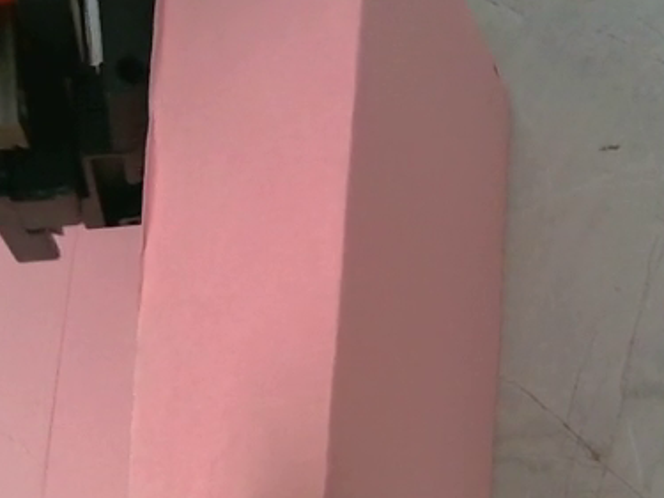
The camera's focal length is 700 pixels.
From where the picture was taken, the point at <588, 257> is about 0.18m away.
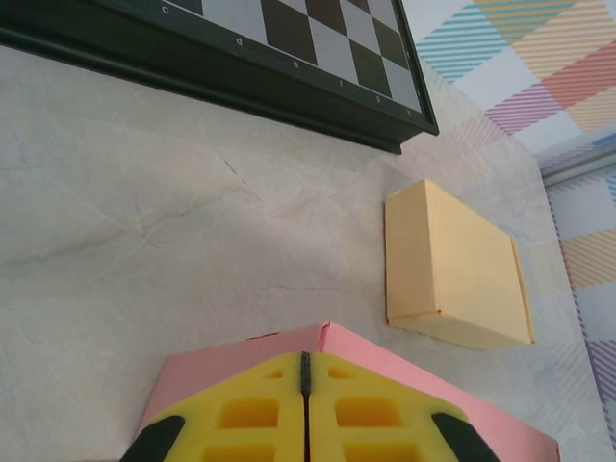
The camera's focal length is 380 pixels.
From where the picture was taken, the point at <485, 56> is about 0.46m away.
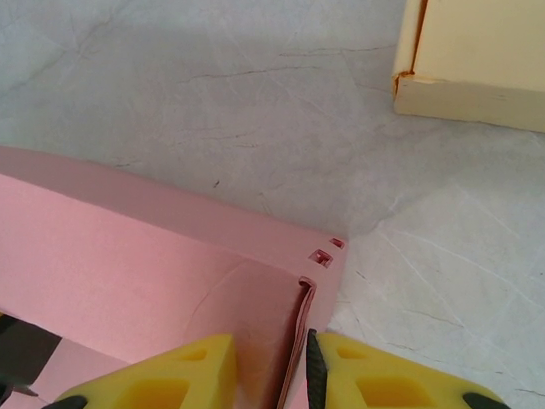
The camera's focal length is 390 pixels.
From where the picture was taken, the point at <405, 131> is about 0.17m away.
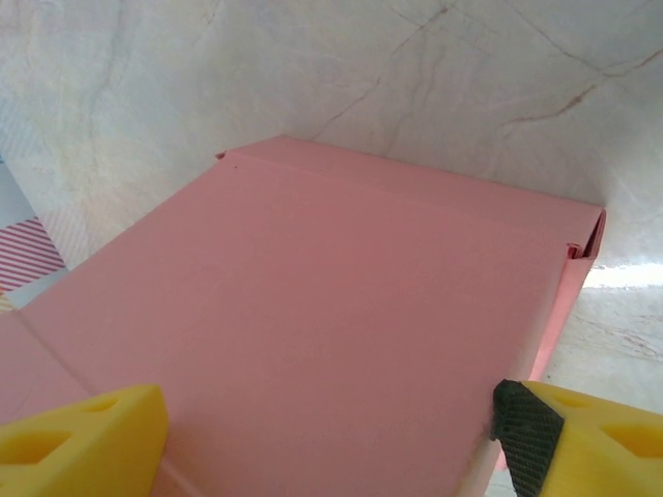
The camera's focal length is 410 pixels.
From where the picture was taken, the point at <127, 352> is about 0.11m away.
